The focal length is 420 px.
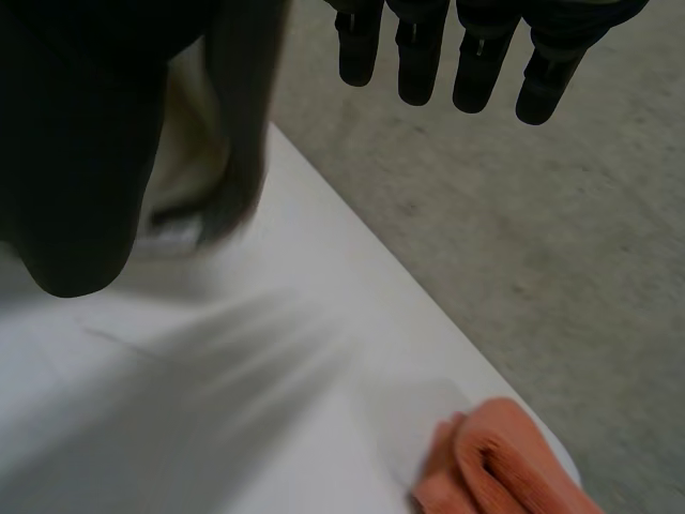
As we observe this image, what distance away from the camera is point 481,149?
620 millimetres

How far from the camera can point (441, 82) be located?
630 millimetres

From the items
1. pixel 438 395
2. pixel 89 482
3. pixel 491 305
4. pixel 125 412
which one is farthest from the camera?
pixel 491 305

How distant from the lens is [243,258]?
1.194 feet

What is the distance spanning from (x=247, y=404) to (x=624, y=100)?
0.591m

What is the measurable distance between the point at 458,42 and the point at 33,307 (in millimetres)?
621

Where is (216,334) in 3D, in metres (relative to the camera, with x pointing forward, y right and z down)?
(0.280, -0.081, 0.054)

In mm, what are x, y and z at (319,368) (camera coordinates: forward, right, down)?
(331, -15, 90)

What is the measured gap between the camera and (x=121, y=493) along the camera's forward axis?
177 mm

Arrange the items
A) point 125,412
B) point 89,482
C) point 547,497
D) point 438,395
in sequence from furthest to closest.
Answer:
point 438,395
point 547,497
point 125,412
point 89,482

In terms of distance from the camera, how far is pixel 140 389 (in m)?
0.216

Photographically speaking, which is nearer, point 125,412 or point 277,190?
point 125,412

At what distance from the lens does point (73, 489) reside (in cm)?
16.7

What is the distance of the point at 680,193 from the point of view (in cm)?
53.2

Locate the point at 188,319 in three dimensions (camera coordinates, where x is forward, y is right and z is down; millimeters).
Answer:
(272, -97, 43)

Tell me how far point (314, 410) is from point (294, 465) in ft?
0.157

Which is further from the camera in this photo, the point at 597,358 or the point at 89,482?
the point at 597,358

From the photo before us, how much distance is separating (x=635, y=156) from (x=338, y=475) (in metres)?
0.548

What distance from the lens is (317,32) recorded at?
0.697 metres

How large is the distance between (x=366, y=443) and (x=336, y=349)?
0.085 meters

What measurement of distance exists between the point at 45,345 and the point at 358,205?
0.550 meters

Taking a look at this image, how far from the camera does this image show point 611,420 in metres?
0.596

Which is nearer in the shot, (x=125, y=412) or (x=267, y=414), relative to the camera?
(x=125, y=412)
